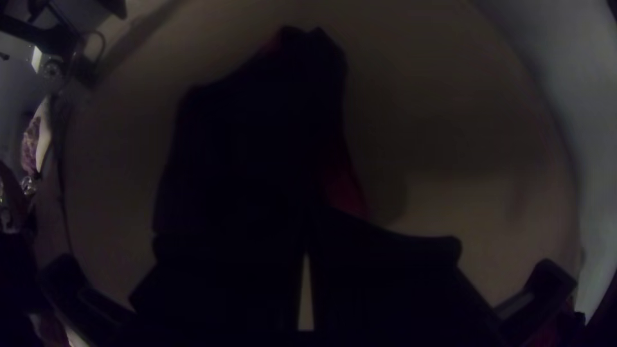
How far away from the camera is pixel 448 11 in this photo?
9.09 inches

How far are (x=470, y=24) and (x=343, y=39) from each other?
215 mm

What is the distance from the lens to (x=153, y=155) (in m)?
0.187

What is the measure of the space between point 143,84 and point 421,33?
1.165ft

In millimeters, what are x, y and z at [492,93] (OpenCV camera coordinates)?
(219, -64, 190)

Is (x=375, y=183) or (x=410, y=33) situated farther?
(x=410, y=33)

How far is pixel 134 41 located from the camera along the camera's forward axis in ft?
0.820

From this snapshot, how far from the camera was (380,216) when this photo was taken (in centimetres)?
16.3

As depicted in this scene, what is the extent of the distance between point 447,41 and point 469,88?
7.1 centimetres

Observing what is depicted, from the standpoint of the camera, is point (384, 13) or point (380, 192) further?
point (384, 13)

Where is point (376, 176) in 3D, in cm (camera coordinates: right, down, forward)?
(5.4, 2.4, 17.3)

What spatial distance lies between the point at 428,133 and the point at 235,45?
0.724 feet

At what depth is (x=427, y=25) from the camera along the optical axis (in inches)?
8.69

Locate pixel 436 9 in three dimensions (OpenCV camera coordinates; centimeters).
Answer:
(18.3, -19.7, 23.2)

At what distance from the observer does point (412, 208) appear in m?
0.163

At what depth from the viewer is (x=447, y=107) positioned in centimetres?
18.7

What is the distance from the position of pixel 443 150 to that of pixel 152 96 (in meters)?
0.316

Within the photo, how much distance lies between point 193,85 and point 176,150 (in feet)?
0.272

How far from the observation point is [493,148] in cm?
17.2

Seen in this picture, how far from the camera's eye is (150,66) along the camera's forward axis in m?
0.225

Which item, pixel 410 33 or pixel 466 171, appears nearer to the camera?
pixel 466 171
